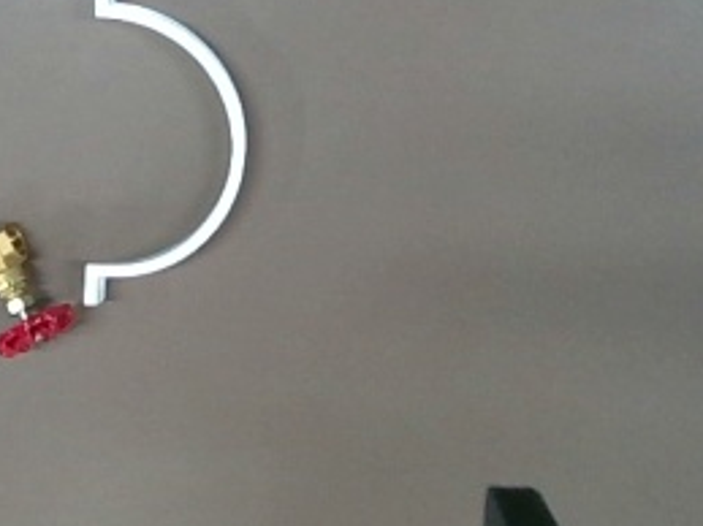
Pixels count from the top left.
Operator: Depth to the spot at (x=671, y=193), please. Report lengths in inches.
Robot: Relative to the camera, the spot at (x=671, y=193) sits at a depth of 25.6 in.
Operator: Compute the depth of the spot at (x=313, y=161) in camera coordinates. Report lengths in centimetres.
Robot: Relative to the camera, the spot at (x=313, y=161) sits at a depth of 63.2 cm.
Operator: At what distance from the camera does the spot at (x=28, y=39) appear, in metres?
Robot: Relative to the camera, the spot at (x=28, y=39) sits at a depth of 0.604 m.
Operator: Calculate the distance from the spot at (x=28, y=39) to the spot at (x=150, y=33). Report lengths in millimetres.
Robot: The spot at (x=150, y=33) lies at a distance from the spot at (x=28, y=39) of about 74 mm.
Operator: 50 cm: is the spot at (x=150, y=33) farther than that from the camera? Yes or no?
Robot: yes
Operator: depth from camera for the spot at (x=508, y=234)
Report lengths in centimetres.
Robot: Relative to the camera, the spot at (x=508, y=234) sits at a depth of 65.0 cm.
